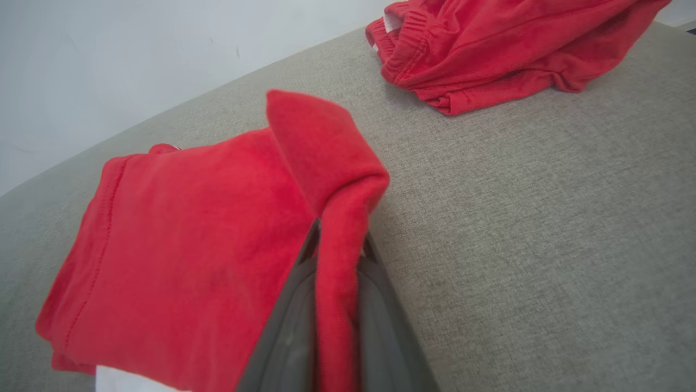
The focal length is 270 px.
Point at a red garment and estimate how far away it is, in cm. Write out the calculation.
Location: (472, 52)
Opposite edges: (379, 57), (622, 57)
Size in the image = 622 - 379 = 243 px
True size: about 14.8 cm
Distance = focal length * true size / size in the image = 270 * 14.8 / 243 = 16.4 cm
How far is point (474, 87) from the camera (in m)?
0.171
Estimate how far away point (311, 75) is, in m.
0.270
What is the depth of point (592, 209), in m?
0.122
